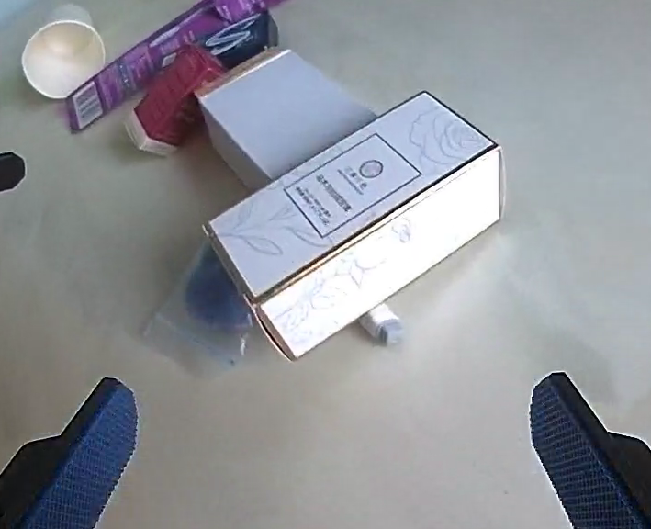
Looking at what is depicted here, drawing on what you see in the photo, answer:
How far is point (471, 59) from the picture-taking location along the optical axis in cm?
29.5

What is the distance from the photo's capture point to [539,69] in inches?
10.78

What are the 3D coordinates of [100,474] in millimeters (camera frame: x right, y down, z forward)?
(-43, 41, 97)

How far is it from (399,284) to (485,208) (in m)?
0.05

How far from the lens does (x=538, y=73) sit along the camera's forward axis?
27.3cm

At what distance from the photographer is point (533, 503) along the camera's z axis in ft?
0.61

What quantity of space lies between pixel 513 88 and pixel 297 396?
190mm

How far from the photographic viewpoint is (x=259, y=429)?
244 millimetres

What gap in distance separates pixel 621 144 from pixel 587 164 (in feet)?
0.07

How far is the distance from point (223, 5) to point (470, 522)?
1.212 feet

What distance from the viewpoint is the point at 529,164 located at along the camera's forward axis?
0.25 metres

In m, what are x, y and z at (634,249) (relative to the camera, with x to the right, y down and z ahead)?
(0.132, -0.005, 0.213)

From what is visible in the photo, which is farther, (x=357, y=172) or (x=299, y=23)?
(x=299, y=23)

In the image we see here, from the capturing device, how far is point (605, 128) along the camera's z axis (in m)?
0.24

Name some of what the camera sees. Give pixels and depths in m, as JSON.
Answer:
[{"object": "printed box", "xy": [363, 227], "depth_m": 0.199}]

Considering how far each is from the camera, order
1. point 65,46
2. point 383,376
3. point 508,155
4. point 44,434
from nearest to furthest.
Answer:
point 383,376 → point 508,155 → point 44,434 → point 65,46

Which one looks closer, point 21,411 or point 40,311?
point 21,411

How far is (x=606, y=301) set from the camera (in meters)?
0.21
